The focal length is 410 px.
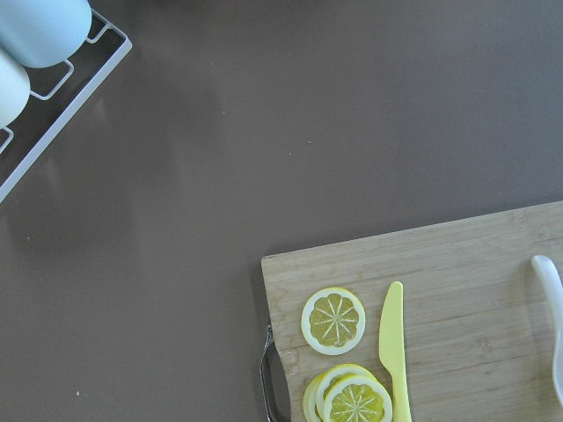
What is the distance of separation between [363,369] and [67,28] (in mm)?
374

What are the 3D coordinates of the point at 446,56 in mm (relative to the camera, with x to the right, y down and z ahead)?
(167, -159, 415)

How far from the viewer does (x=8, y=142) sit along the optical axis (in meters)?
0.40

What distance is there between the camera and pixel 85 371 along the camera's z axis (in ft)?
1.24

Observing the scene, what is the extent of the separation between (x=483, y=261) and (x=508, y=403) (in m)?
0.12

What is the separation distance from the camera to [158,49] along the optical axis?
16.31 inches

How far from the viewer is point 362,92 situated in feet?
1.35

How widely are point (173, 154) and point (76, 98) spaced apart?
110 mm

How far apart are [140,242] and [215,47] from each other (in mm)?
209

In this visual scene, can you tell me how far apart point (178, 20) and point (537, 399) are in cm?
49.4

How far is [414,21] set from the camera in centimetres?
41.9

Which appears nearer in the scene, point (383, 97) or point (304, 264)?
point (304, 264)

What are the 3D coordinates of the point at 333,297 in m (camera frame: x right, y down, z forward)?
(0.046, 0.075, 0.366)

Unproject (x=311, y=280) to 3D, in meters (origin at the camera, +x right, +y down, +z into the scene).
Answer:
(0.027, 0.061, 0.372)

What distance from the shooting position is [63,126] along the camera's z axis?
40.5 centimetres

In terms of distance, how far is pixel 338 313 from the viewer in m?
0.36

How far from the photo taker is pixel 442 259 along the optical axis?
1.230 feet

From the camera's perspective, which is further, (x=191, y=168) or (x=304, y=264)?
(x=191, y=168)

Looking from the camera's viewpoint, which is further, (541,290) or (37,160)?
(37,160)

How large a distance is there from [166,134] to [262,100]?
0.10 m

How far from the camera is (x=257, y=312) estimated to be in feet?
1.26
